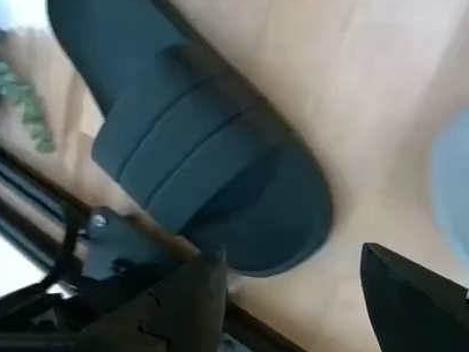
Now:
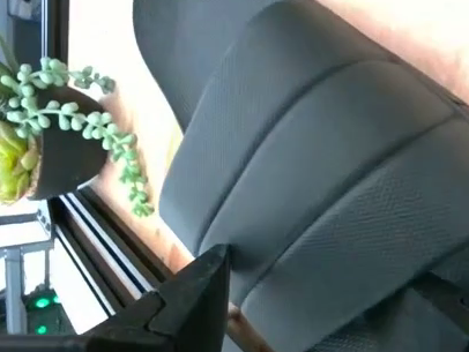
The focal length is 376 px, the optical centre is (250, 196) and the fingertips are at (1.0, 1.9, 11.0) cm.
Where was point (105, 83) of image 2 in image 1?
out of view
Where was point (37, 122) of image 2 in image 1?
out of view
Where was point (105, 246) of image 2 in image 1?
[4, 178]
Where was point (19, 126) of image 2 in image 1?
out of view
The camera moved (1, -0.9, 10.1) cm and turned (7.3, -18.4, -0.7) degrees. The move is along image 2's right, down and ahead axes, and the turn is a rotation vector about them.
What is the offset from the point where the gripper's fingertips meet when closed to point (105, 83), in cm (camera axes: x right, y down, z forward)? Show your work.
In image 1: out of view, so can't triangulate
Depth by eye ≈ 29.3 cm
Right of the camera = (x − centre x) × depth ÷ focal length = (105 − 250) × 29.3 ÷ 376 = -11.3 cm
Down from the camera = (y − centre y) × depth ÷ focal length = (83 − 196) × 29.3 ÷ 376 = -8.8 cm
From the fingertips = (right, down, depth) − fingertips = (-11.3, -8.8, 29.3) − (1.0, 1.9, 11.0) = (-12.3, -10.7, 18.3) cm
Between the fingers? no
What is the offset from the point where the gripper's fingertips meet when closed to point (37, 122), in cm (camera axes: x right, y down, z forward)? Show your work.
In image 1: out of view, so can't triangulate
Depth by eye ≈ 27.3 cm
Right of the camera ≈ -15.7 cm
Down from the camera ≈ -5.4 cm
From the fingertips = (right, down, depth) − fingertips = (-15.7, -5.4, 27.3) − (1.0, 1.9, 11.0) = (-16.7, -7.3, 16.3) cm
Between the fingers? no
